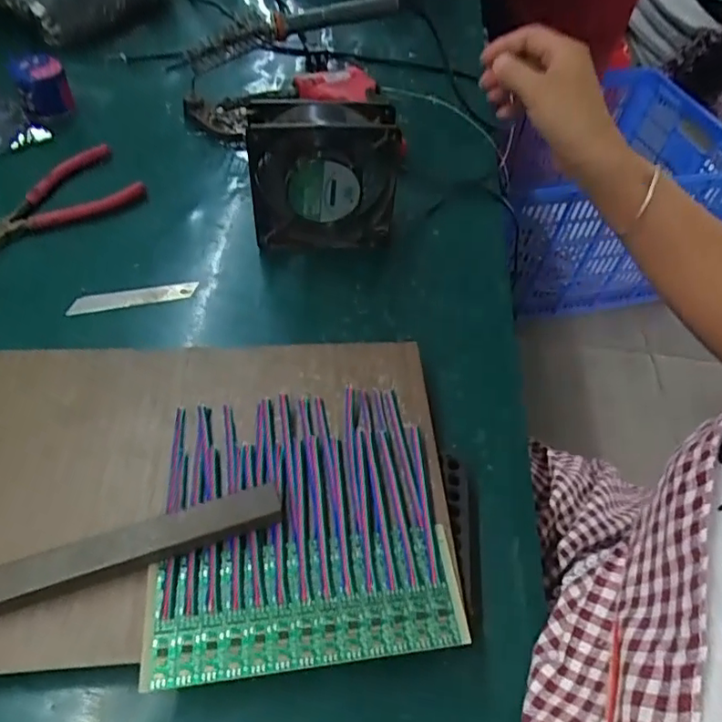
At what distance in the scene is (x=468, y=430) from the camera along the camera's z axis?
0.418 meters

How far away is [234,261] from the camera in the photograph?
1.675 feet

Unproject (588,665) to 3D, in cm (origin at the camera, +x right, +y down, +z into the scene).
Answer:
(11.3, 15.1, 28.5)

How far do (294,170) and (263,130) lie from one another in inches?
1.78

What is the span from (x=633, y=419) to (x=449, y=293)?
1.087 meters

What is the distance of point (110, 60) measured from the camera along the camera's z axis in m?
0.678

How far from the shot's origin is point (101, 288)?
0.477m

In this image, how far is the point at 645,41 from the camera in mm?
1890

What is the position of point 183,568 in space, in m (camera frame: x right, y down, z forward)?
(-0.097, 0.113, 0.313)

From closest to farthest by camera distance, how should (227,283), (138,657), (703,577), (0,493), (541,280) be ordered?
(703,577) → (138,657) → (0,493) → (227,283) → (541,280)

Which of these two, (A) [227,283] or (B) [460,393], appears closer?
(B) [460,393]

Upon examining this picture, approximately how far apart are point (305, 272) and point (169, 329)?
0.131 m

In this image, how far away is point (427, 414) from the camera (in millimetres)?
381

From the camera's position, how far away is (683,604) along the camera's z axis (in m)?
0.208

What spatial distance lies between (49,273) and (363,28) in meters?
0.513

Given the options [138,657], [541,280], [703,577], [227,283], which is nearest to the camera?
[703,577]

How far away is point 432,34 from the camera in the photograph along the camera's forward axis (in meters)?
0.684

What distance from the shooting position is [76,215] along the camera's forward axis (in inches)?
20.37

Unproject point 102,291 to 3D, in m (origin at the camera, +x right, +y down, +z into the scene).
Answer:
(-0.214, -0.058, 0.475)

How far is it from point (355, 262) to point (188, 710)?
1.195 feet

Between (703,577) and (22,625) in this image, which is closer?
(703,577)

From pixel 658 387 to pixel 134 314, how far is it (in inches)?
52.22
